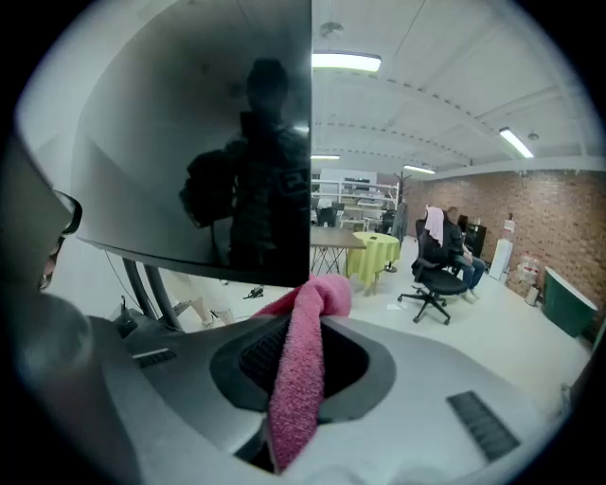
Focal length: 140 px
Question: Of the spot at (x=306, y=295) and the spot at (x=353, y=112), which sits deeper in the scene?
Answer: The spot at (x=353, y=112), it's more distant.

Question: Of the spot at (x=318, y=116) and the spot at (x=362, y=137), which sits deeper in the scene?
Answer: The spot at (x=362, y=137), it's more distant.

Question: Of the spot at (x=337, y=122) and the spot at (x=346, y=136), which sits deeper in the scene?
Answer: The spot at (x=346, y=136), it's more distant.

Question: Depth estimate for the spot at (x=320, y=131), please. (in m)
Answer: The spot at (x=320, y=131) sits about 3.00 m away.

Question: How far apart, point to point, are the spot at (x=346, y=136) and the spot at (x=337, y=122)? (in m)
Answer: approx 0.75 m

